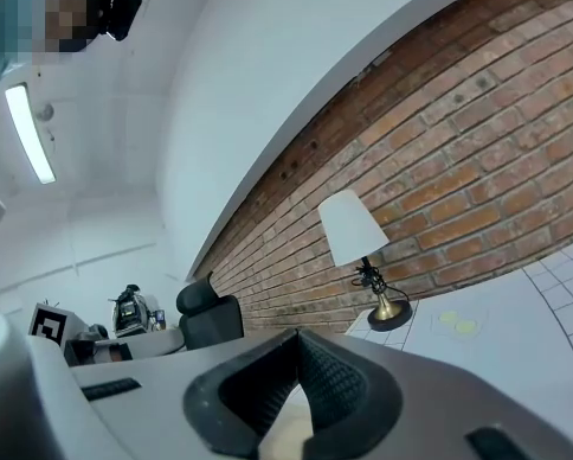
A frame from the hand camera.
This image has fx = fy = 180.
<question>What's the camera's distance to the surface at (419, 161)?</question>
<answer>0.404 metres</answer>
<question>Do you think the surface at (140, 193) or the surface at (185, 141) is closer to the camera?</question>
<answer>the surface at (185, 141)</answer>
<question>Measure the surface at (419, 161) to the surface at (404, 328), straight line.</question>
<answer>0.441 metres</answer>
